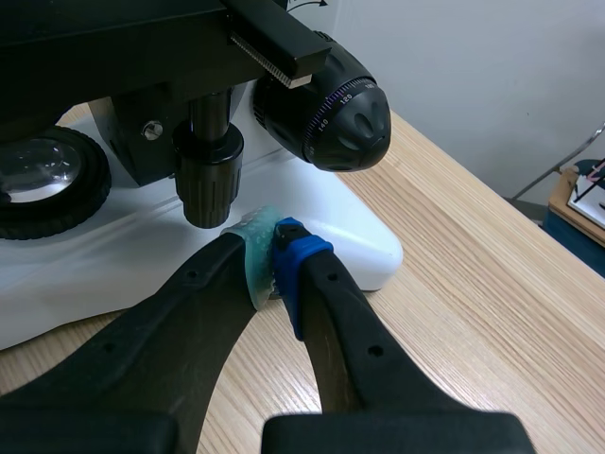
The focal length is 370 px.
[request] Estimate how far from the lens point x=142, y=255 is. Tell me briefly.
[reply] It's about 18.9 cm away.
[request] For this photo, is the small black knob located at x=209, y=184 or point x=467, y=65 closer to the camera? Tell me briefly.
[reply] Should be the small black knob located at x=209, y=184.
